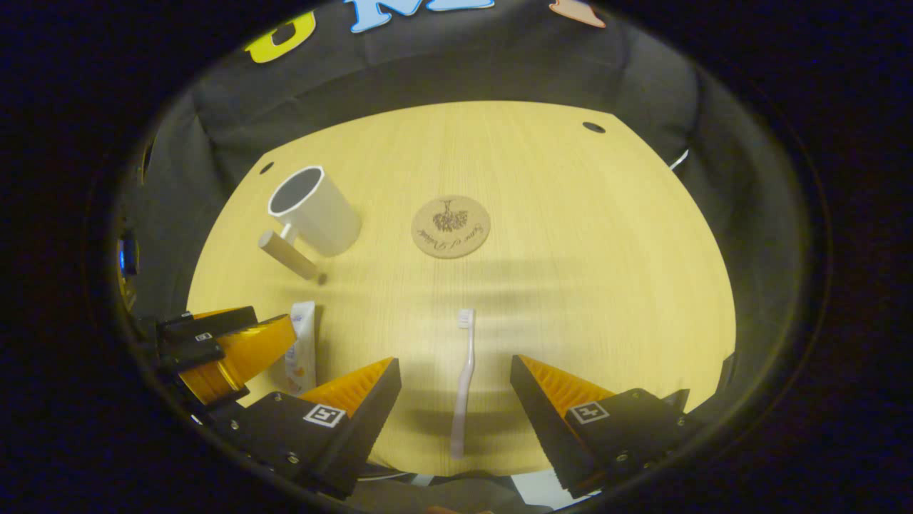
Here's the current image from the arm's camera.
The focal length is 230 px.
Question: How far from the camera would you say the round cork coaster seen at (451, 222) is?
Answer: I'd say 247 mm.

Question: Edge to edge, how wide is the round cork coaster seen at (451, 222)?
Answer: Around 85 mm across.

